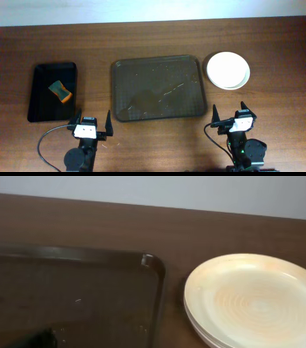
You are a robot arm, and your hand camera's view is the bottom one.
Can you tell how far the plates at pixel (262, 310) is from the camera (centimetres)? Approx. 33.6 centimetres.
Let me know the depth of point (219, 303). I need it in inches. Approx. 13.6 inches.
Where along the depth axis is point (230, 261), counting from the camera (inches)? Approx. 15.4 inches.
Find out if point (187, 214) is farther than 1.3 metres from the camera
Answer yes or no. No.
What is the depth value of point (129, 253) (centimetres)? Approx. 43.1 centimetres.
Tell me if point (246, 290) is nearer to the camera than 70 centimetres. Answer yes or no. Yes.
